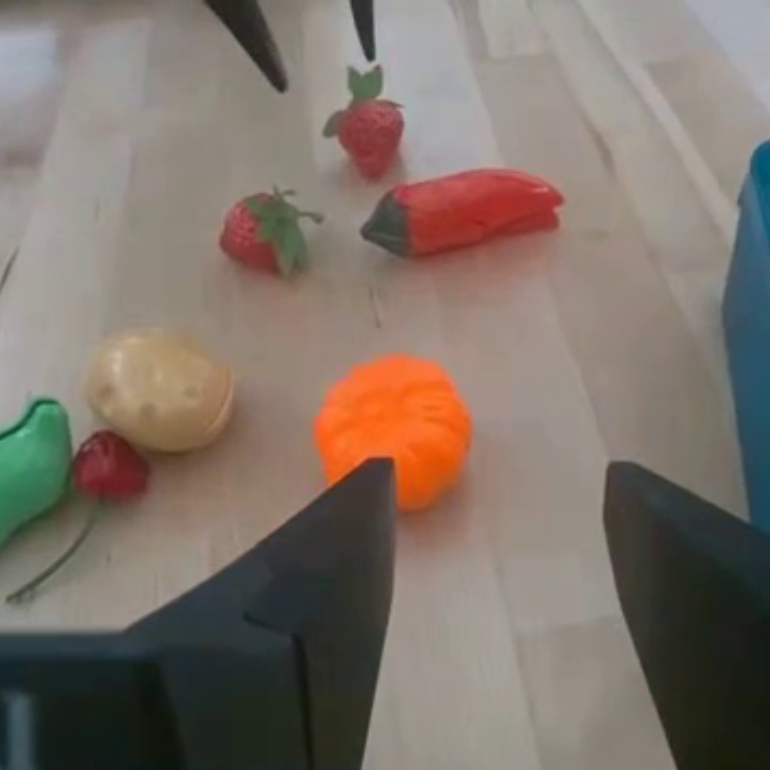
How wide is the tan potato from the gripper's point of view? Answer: 5.3 centimetres
